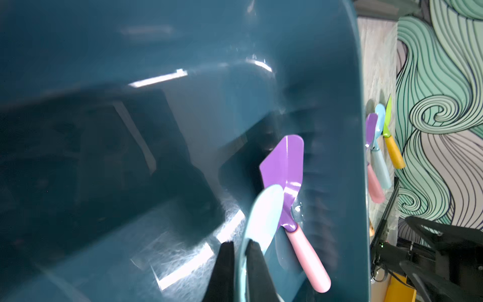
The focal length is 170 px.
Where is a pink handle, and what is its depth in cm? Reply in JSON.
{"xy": [309, 260], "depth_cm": 19.7}
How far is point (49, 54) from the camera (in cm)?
7.0
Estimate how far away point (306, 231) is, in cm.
21.4
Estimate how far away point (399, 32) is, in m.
0.486
